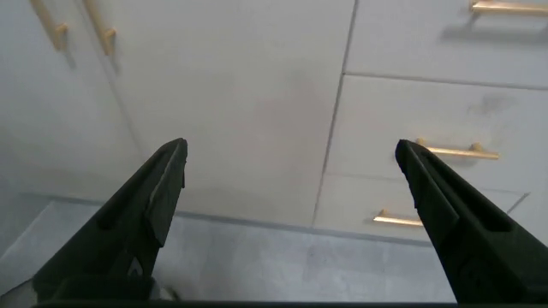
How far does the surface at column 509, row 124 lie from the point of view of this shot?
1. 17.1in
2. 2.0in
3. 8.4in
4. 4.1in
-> 1. 17.1in
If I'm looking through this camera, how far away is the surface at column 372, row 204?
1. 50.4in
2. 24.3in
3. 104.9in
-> 2. 24.3in
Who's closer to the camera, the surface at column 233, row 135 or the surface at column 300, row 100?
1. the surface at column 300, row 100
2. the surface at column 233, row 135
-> 1. the surface at column 300, row 100
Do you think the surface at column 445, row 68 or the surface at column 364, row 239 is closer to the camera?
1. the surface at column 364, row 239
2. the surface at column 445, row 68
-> 2. the surface at column 445, row 68
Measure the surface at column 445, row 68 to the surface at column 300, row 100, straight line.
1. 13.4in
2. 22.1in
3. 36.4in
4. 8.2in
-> 4. 8.2in
